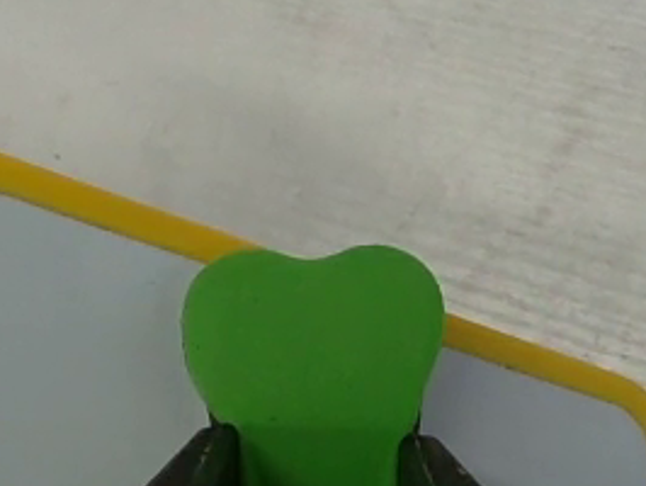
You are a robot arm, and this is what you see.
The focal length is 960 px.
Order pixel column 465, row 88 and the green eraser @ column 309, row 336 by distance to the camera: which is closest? green eraser @ column 309, row 336
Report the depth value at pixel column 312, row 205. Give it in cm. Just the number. 25.4
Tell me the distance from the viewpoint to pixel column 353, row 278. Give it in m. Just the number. 0.143
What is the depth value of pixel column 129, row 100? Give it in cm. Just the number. 28.2
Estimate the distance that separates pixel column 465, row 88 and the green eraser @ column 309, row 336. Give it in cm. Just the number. 12.3
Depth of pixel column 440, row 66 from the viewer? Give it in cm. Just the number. 25.1
